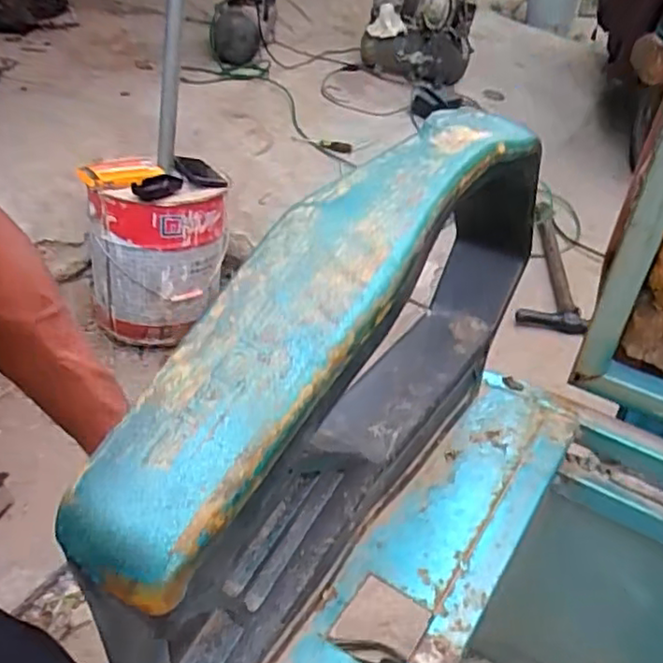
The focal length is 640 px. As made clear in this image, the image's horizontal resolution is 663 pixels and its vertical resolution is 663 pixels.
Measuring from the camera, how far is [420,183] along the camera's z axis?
0.842ft

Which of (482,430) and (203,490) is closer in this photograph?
(203,490)

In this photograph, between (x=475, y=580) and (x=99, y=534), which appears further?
(x=475, y=580)

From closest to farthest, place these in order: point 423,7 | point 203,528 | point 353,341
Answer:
point 203,528 → point 353,341 → point 423,7

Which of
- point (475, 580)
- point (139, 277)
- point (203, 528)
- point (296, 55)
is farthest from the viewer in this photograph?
point (296, 55)

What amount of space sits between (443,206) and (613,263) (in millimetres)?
200

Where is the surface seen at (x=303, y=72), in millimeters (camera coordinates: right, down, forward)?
(-113, -1024, 2542)

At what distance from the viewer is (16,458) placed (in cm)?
114.5

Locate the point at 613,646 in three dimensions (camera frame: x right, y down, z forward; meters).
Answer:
(0.224, 0.251, 0.515)

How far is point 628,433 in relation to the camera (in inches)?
16.85

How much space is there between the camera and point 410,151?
0.900ft

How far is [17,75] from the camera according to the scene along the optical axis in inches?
86.47

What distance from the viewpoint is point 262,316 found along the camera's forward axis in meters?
0.216

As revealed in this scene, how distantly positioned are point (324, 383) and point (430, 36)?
2.579m

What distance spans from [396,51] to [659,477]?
241.5 cm

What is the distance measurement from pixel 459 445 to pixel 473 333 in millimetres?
74

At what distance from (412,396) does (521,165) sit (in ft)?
0.456

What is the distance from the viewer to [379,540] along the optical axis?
1.150 feet

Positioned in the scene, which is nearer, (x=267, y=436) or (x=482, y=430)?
(x=267, y=436)

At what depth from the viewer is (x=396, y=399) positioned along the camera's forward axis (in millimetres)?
366

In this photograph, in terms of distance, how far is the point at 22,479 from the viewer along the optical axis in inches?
43.54

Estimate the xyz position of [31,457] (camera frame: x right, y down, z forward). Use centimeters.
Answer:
(-55.3, 23.3, 114.8)

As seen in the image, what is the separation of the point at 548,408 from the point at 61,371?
34.3 cm
